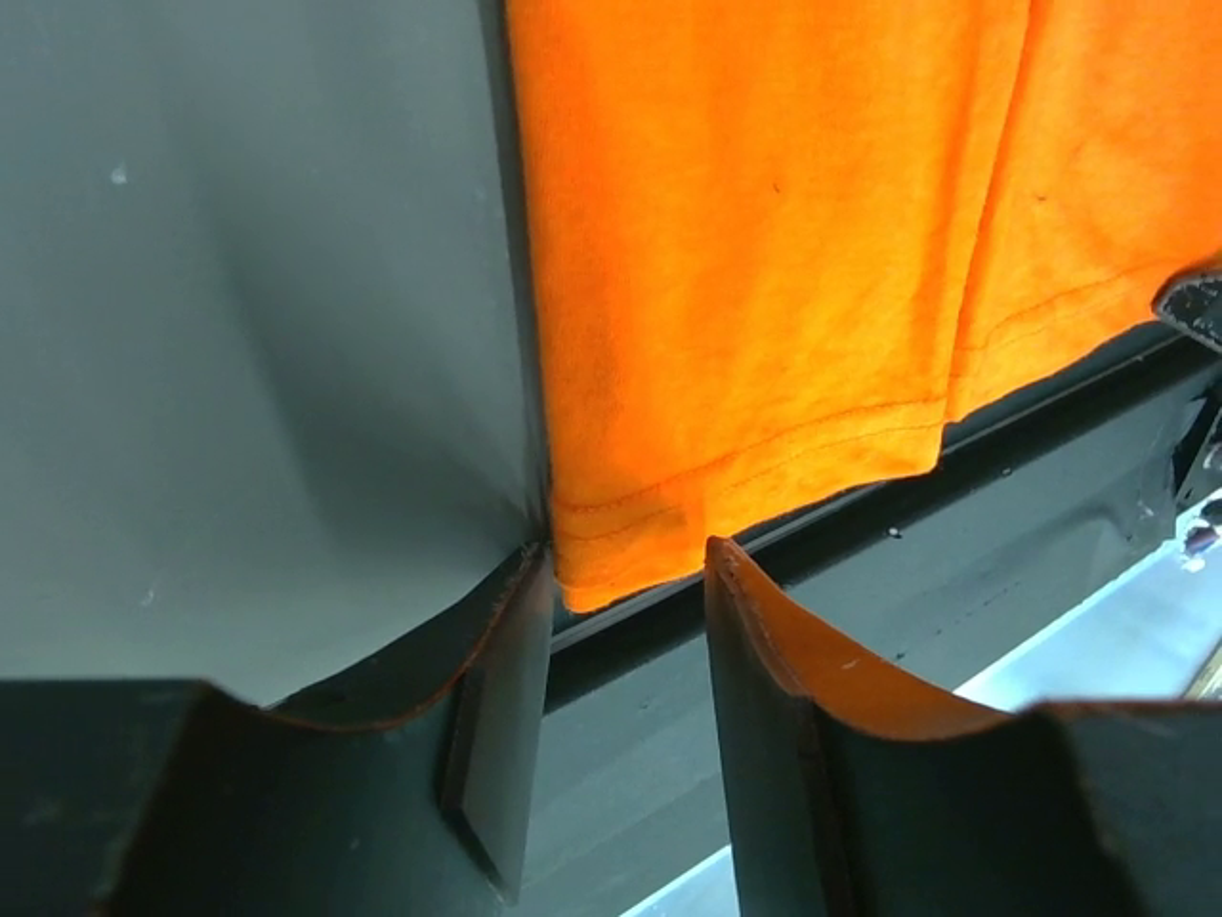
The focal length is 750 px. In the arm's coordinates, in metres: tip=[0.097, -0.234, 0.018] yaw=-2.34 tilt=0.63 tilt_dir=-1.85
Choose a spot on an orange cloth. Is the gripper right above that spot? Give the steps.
Orange cloth: at (829, 224)
Where the gripper would land: (624, 554)
Offset right in the picture ≈ 0.045 m
Offset up in the picture ≈ 0.058 m
Picture right, in the arm's axes = (cos(yaw), sin(yaw)) = (cos(-2.34), sin(-2.34)) = (-0.696, -0.718)
Picture up, in the arm's axes = (-sin(yaw), cos(yaw)) = (0.718, -0.696)
Move = offset right * picture right + offset up * picture up = 0.045 * (-0.696, -0.718) + 0.058 * (0.718, -0.696) = (0.010, -0.073) m
Target = tip + move = (0.097, -0.234) + (0.010, -0.073) = (0.107, -0.307) m
Distance to move = sqrt(0.010^2 + (-0.073)^2) = 0.074 m
Lined up (within 0.02 m)? 0.074 >= 0.02, so no
